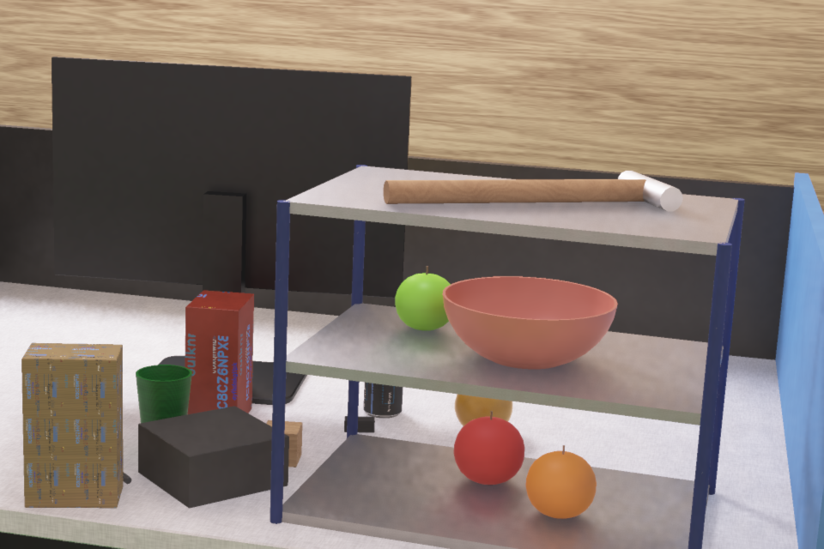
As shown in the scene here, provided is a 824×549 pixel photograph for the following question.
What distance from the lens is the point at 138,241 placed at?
6.492ft

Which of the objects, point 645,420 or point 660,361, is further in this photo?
point 645,420

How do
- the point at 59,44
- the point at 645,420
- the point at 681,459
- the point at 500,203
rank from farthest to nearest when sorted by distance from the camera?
the point at 59,44
the point at 645,420
the point at 681,459
the point at 500,203

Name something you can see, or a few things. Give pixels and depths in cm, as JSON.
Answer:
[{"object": "hammer", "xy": [535, 191], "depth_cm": 150.3}, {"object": "bowl", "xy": [527, 334], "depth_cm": 145.1}]

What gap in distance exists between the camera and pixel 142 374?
5.647ft

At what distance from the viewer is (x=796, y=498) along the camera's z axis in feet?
5.297

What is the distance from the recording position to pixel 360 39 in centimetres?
395.6

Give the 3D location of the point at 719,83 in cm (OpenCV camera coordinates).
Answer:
(82.2, -51.0, 373.1)

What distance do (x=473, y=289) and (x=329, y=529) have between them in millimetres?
318

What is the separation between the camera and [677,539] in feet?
4.979

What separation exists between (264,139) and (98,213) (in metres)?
0.265

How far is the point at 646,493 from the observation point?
164.2cm

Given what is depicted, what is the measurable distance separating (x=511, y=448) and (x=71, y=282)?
1.159 m

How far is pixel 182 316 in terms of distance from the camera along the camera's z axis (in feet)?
7.718

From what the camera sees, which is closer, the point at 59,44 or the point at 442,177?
the point at 442,177

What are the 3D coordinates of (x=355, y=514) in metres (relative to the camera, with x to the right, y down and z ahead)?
(-0.062, 0.265, 1.544)

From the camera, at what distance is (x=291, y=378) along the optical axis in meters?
2.017

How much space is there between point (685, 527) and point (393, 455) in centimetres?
37.7
